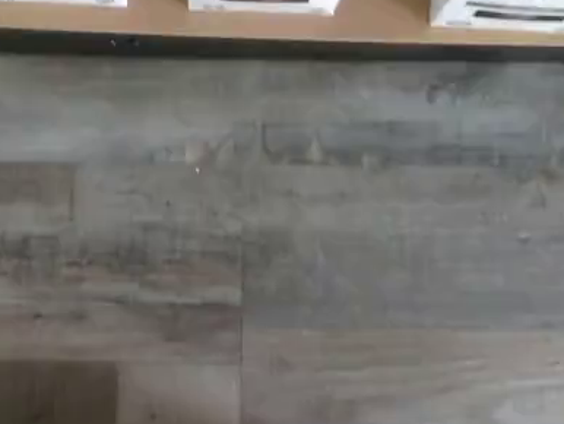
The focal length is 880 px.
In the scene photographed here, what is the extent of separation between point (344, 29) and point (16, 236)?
13.07 inches

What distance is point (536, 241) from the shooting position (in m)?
0.798

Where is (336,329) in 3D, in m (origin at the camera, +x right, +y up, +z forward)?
(0.048, -0.103, 0.772)

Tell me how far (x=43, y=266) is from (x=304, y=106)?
27.3 cm

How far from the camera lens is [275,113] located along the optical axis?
79.4 cm

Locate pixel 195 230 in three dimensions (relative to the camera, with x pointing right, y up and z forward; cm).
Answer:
(-7.7, -1.6, 77.3)

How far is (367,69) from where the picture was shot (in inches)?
31.74

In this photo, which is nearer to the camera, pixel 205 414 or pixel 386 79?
pixel 205 414

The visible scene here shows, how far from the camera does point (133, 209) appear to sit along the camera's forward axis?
0.771 m

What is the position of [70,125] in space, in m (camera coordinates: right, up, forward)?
(-0.188, 0.078, 0.776)

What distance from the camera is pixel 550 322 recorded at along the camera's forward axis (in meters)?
0.789

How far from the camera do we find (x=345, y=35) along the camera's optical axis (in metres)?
0.735

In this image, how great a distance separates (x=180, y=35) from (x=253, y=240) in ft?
0.614

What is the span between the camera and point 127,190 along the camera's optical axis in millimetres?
773

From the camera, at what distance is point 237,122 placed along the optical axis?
2.591 ft

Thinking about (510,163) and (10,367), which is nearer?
(10,367)

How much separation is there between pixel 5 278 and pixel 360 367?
0.319 metres

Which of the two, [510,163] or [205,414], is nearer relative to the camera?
[205,414]

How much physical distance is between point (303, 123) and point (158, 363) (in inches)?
9.78

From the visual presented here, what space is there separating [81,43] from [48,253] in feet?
0.606

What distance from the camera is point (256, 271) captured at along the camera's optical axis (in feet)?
2.534
